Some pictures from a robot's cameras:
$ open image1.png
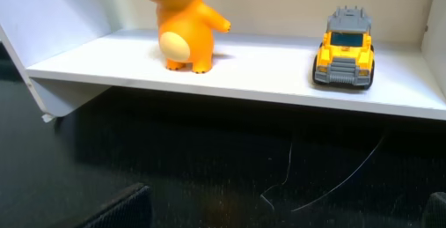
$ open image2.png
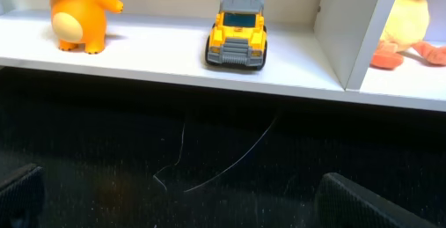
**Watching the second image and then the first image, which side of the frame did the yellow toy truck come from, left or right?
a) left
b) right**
a

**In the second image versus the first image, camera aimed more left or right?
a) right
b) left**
a

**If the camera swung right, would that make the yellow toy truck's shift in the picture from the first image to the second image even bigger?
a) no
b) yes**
b

